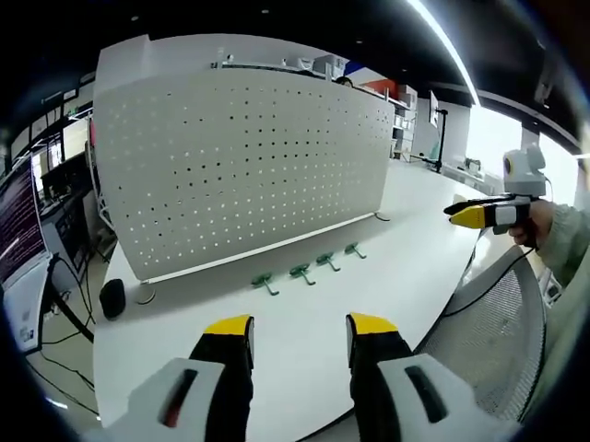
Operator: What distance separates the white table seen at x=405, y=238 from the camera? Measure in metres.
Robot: It's about 0.494 metres away.
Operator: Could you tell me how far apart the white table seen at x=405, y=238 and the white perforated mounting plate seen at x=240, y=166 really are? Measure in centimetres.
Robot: It comes to 46.3 centimetres.
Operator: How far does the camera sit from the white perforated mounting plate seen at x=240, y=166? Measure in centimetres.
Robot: It's 31.8 centimetres away.
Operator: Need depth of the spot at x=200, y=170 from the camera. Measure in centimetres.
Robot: Estimated at 28.3 centimetres.
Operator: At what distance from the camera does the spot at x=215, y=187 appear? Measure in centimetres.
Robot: Close to 31.1 centimetres.
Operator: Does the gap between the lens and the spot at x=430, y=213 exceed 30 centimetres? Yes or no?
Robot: yes
